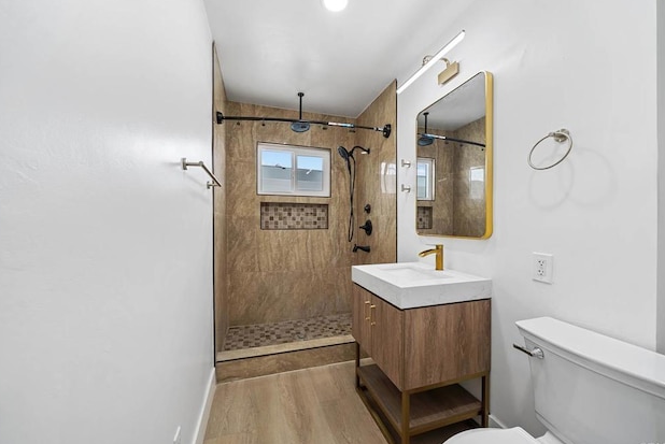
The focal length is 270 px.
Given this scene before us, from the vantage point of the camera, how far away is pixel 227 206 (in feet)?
9.17

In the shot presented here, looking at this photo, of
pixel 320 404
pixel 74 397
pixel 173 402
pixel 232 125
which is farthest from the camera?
pixel 232 125

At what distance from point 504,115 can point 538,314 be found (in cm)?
97

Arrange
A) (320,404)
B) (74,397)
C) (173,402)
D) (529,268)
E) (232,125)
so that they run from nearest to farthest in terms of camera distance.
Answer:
(74,397) → (173,402) → (529,268) → (320,404) → (232,125)

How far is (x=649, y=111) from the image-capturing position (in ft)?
2.71

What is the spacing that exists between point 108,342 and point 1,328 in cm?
28

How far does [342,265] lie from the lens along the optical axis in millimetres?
3208

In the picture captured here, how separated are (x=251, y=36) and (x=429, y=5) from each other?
1164 millimetres

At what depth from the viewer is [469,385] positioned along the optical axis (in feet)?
5.08

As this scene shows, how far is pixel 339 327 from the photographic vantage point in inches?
110

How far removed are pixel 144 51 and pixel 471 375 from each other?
1.89 m

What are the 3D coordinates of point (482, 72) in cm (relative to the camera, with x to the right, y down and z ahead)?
(81, -80, 142)

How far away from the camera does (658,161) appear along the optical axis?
2.67 ft

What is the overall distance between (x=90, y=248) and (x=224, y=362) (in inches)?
70.8

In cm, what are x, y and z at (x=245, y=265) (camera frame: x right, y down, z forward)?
(-93, 47, 289)

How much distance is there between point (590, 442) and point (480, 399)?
28.8 inches

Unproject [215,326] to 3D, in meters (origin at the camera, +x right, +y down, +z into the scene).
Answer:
(-0.88, 0.79, 2.02)

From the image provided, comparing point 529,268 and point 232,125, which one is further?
point 232,125

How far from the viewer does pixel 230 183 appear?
2.80 metres

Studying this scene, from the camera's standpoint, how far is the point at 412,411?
1431 mm

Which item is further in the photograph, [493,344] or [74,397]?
[493,344]

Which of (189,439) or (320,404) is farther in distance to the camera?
(320,404)

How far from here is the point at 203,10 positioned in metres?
1.59
